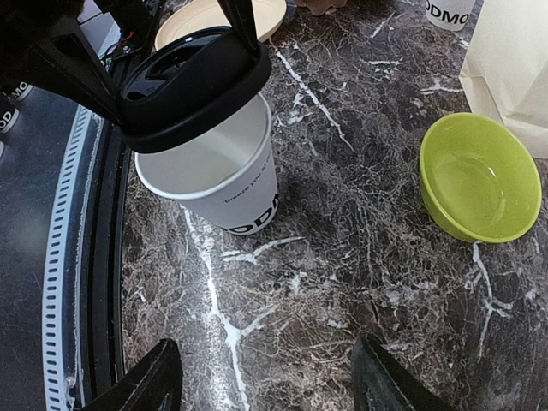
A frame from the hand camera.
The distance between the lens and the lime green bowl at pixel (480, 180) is 216 millimeters.
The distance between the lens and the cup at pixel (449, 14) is 286 millimeters.
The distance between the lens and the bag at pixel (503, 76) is 180 millimeters.
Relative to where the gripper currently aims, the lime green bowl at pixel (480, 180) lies 193 millimeters right and 15 millimeters up.
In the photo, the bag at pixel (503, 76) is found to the right of the gripper.
